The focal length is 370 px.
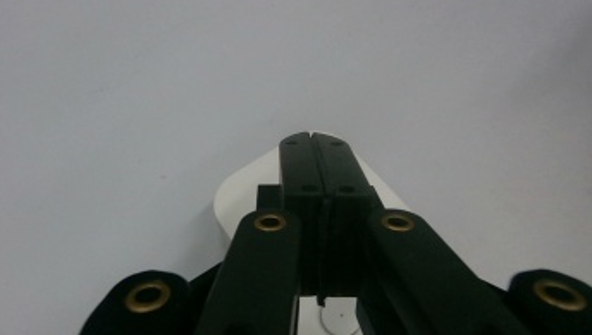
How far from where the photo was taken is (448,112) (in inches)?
8.82

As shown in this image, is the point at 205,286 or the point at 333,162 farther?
the point at 333,162

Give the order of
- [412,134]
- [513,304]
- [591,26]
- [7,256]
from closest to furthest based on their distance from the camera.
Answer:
[513,304], [7,256], [412,134], [591,26]

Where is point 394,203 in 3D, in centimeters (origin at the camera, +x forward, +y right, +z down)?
(15.7, 4.1, 1.5)

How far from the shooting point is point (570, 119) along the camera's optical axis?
0.223 meters

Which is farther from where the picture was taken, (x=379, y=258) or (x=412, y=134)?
(x=412, y=134)

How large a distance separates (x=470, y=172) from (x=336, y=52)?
0.113 metres

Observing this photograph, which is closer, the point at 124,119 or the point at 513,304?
the point at 513,304

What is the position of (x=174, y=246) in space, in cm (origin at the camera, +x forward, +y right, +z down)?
(17.7, -5.9, 3.8)

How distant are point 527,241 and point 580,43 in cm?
16.0

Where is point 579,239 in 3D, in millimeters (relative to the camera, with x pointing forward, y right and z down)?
(184, 138, 35)

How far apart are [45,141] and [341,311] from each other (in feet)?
0.615

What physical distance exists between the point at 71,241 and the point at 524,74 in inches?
10.97

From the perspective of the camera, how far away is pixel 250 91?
23.0cm

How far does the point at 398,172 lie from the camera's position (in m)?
0.202

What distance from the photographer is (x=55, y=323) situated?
0.157 m

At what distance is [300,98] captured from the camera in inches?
8.94

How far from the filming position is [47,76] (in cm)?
23.3

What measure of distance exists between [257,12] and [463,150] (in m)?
0.168

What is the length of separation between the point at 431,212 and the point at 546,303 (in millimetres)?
136

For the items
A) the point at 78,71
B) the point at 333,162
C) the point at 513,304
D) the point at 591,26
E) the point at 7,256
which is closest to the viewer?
the point at 513,304

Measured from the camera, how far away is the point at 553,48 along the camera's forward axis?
0.836 feet

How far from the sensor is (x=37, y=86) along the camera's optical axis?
22.8 centimetres
